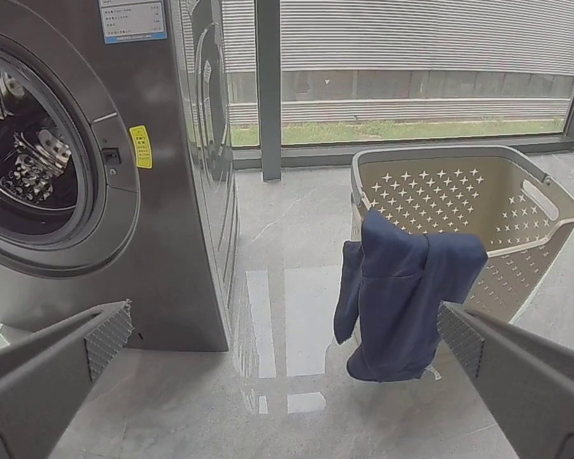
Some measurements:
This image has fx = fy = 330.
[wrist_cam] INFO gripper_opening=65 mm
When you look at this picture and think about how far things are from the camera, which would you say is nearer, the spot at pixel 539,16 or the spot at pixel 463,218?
It's the spot at pixel 463,218.
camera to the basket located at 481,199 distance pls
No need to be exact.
Depth: 68 centimeters.
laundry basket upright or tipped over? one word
Upright
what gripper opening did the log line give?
The log gives a gripper opening of 65 mm.
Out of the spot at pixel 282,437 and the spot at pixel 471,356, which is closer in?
Going with the spot at pixel 471,356.
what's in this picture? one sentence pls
A navy garment hangs over the rim of a beige laundry basket near a dark grey front-loading washer, with a window behind and gripper jaws at the edges.
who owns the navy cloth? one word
Unknown
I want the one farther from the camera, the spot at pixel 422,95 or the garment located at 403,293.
The spot at pixel 422,95.
